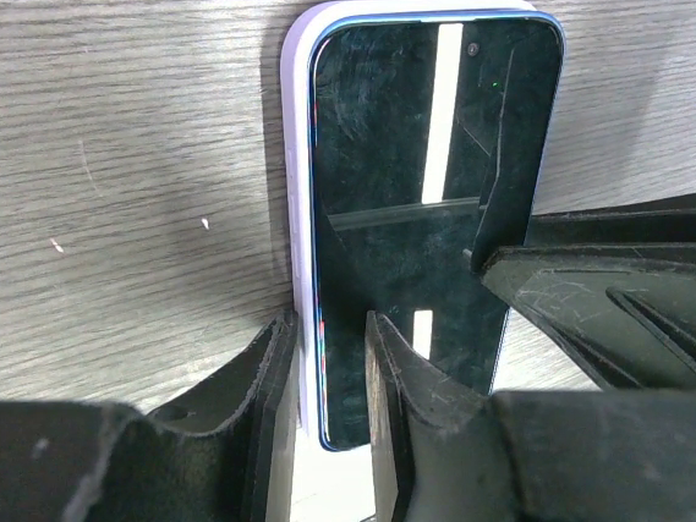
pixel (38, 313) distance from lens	5 inches.
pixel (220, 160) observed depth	5 inches.
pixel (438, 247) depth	6 inches.
